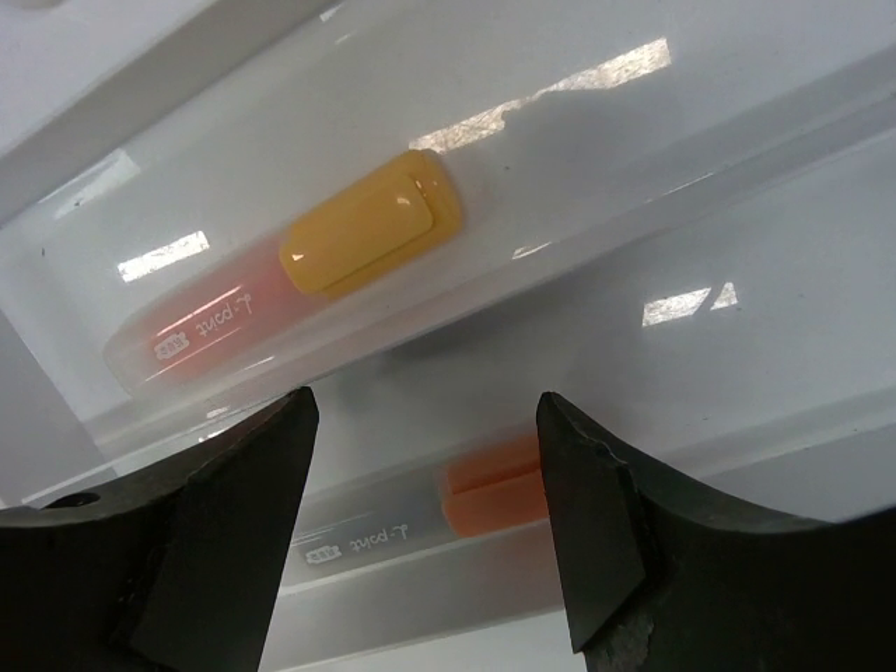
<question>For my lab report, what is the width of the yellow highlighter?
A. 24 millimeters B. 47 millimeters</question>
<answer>A</answer>
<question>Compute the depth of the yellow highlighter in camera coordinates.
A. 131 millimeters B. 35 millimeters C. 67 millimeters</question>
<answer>A</answer>
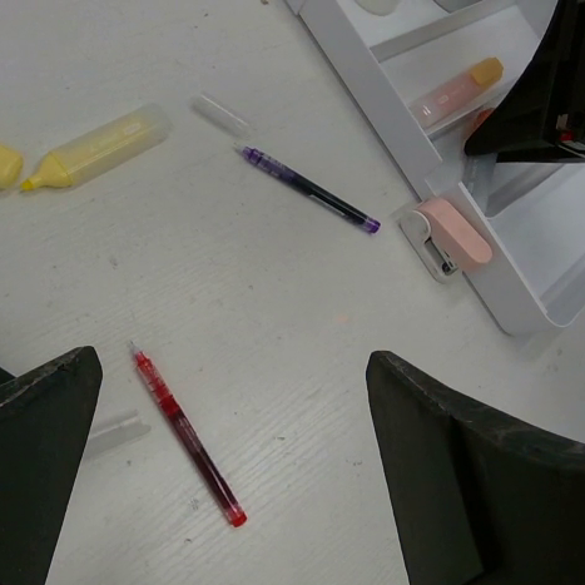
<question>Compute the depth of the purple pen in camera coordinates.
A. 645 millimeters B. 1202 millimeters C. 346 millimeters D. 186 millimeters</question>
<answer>C</answer>
